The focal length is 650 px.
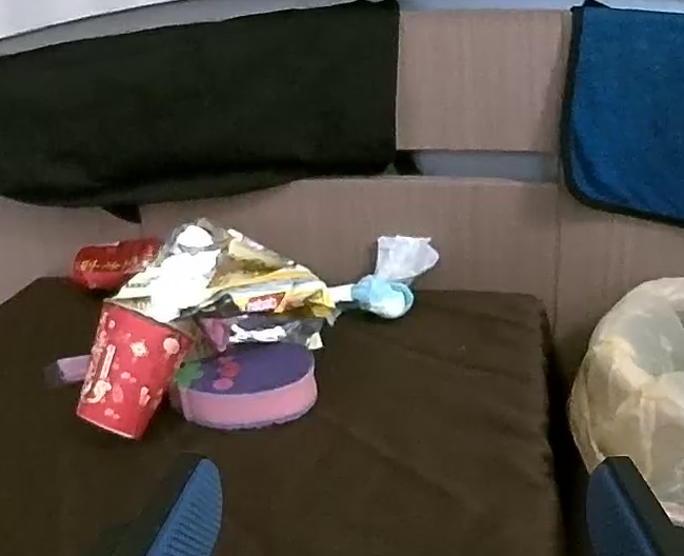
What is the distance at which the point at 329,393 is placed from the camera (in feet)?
1.583

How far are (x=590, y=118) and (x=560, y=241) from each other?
0.400ft

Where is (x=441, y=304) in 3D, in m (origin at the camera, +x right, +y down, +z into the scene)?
(0.092, 0.025, 0.596)

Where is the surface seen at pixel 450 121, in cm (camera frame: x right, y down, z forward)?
(9.6, -14.0, 56.1)

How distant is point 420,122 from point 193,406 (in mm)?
315

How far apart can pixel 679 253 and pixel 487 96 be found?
23.3 cm

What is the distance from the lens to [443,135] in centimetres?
56.8

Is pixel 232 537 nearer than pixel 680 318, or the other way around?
pixel 232 537

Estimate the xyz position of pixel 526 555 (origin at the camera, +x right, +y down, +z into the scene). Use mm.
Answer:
(99, 152, 321)

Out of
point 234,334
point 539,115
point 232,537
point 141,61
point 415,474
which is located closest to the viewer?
point 232,537

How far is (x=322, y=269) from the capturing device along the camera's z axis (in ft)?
2.155

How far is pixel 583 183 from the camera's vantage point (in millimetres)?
535

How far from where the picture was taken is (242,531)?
0.357m

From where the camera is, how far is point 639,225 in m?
0.550

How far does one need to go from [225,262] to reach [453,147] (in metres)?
0.228

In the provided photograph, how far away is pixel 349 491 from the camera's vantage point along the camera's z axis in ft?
1.255

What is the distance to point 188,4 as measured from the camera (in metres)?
0.573

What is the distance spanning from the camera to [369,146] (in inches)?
22.80

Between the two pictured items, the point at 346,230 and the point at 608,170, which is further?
the point at 346,230

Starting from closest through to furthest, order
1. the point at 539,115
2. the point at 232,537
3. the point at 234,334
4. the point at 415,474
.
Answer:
the point at 232,537 < the point at 415,474 < the point at 234,334 < the point at 539,115

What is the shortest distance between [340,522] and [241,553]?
0.199 feet

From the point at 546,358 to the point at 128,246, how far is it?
1.434ft

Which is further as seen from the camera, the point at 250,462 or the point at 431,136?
the point at 431,136
